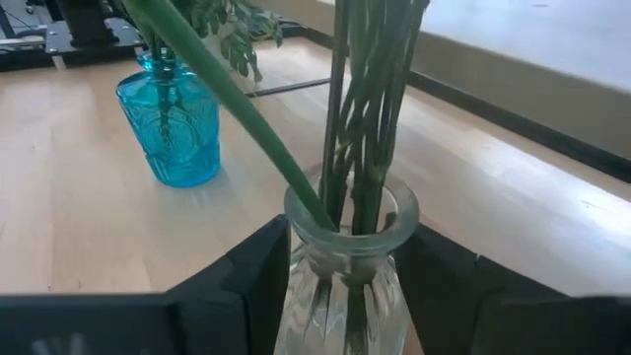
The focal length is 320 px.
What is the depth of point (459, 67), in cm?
8.9
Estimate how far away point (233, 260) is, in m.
0.070
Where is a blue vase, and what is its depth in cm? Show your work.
Position in the image: (170, 104)
Edge pixels: (145, 53), (206, 180)
Size in the image = sqrt((206 - 145)**2 + (180 - 53)**2) = 141 px
Actual size ~ 10.1 cm
Distance = focal length * actual size / size in the image = 320 * 10.1 / 141 = 22.9 cm
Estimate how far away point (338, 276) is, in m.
0.098
